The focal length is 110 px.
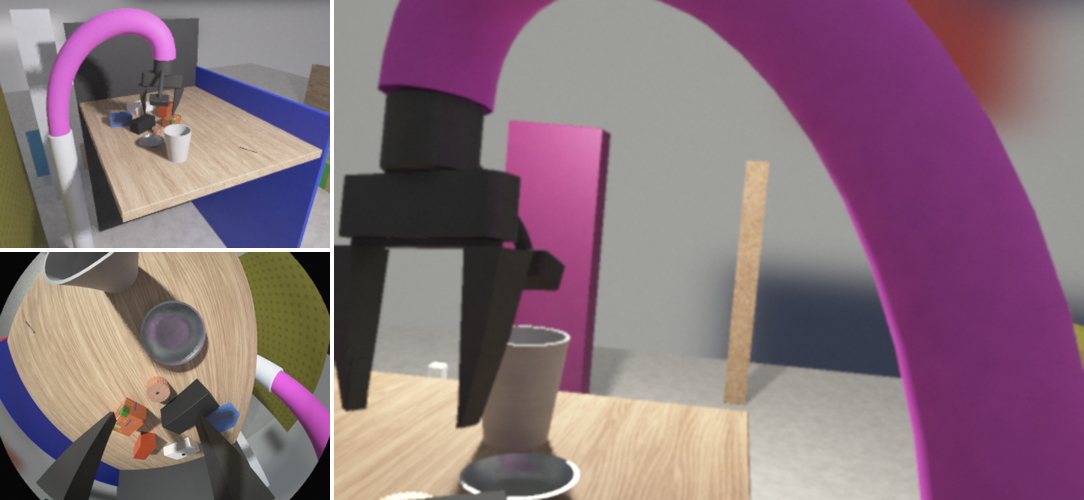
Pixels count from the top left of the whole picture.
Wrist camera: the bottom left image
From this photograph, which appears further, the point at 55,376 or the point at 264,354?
the point at 264,354

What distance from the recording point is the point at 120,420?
0.173 meters

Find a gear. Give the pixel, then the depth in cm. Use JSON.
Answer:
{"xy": [157, 387], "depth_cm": 16.8}

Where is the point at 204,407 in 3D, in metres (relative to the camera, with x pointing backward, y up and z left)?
(-0.167, -0.052, -0.066)

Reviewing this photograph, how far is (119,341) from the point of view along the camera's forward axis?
150 mm

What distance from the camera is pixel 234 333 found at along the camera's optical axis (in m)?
0.161

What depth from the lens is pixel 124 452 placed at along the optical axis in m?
0.317

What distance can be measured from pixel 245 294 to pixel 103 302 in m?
0.245

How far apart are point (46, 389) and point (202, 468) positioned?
0.680 metres

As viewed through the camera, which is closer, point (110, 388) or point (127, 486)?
point (110, 388)

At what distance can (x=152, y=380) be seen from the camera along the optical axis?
6.92 inches

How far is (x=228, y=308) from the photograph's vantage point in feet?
0.452

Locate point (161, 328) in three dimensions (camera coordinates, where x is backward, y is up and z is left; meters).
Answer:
(-0.145, 0.067, 0.005)

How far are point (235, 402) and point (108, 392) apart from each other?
30.7cm

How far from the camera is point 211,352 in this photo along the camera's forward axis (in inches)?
6.85

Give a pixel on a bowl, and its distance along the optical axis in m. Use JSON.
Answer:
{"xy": [172, 333], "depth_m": 0.149}

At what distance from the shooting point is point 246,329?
15.7 centimetres

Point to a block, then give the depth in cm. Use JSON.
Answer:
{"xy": [224, 417], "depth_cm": 20.9}

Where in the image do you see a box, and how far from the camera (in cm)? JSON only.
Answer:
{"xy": [188, 407], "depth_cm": 16.6}

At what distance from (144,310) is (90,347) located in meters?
0.104

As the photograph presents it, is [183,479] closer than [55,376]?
No
